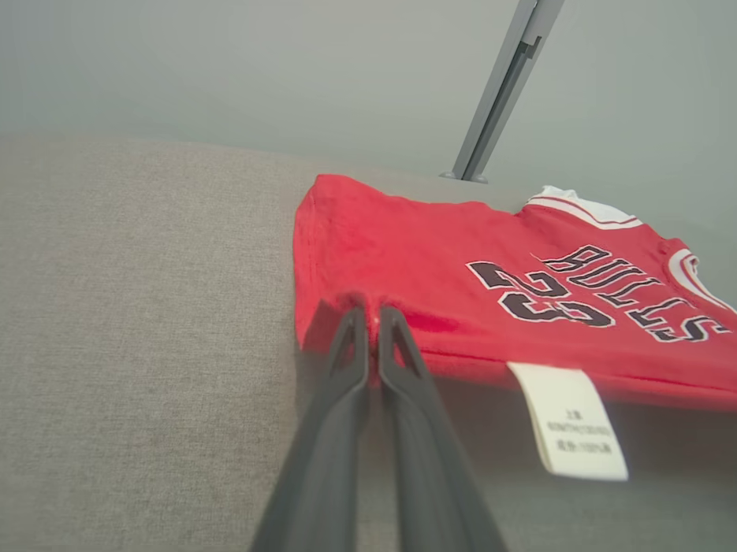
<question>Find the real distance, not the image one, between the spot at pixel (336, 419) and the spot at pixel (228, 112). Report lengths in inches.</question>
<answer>28.2 inches</answer>
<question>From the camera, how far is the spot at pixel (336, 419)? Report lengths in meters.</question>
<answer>0.071 meters</answer>
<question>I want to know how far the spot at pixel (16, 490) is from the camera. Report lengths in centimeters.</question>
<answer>17.0 centimeters</answer>
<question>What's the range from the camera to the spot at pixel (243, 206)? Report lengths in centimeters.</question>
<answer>35.2 centimeters</answer>
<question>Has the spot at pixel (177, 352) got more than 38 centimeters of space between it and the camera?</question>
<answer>nope</answer>
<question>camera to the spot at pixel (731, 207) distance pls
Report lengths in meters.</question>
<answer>0.948 meters</answer>
